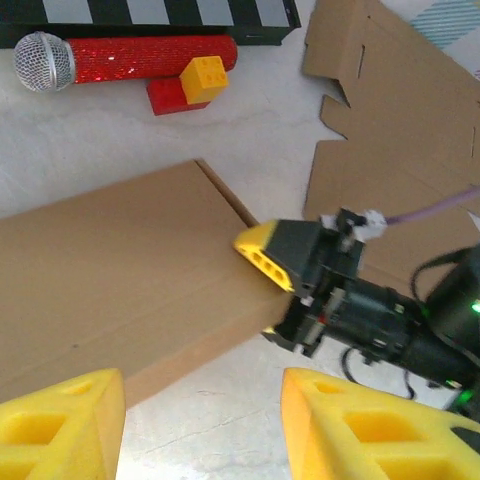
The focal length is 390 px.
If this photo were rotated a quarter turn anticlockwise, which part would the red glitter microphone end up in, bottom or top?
bottom
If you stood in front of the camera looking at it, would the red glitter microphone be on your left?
no
